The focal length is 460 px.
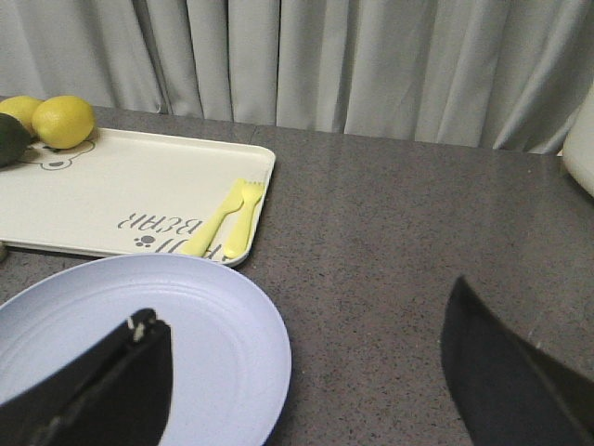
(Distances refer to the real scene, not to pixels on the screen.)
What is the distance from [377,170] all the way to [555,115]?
300 mm

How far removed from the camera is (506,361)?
3.31 inches

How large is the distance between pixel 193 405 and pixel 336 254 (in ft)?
0.696

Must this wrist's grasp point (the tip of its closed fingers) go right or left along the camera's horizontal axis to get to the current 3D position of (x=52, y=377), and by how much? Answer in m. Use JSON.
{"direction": "left", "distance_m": 0.046}

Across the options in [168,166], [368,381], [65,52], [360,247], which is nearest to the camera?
[368,381]

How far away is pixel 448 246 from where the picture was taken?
499mm

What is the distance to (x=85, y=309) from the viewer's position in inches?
14.83

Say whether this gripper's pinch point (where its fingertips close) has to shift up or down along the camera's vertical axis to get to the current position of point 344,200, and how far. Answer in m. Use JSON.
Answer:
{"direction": "up", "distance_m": 0.047}

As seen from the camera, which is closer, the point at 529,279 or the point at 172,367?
the point at 172,367

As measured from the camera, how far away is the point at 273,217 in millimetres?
519

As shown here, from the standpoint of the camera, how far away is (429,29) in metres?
0.644

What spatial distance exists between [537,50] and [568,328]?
0.412m

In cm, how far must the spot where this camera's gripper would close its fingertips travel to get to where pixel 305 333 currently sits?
27.5

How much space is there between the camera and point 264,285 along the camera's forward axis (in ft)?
1.397

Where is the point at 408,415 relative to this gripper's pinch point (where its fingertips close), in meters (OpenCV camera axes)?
(0.078, 0.112, 0.209)

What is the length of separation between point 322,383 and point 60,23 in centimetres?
65.3

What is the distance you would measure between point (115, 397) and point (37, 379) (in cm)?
29.5

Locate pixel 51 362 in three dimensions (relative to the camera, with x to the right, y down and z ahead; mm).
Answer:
(-179, 111, 340)

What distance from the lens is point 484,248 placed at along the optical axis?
0.502m

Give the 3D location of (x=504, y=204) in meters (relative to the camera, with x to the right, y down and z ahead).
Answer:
(0.267, -0.009, 0.583)

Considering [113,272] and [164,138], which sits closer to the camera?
[113,272]

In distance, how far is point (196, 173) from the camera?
0.586 metres

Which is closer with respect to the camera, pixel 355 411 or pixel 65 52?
pixel 355 411

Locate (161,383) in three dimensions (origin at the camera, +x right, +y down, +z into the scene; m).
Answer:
(-0.031, 0.040, 0.109)

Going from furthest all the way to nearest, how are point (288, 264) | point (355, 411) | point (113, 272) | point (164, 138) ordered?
point (164, 138)
point (288, 264)
point (113, 272)
point (355, 411)

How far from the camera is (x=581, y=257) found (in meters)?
0.500

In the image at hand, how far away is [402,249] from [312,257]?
3.93 inches
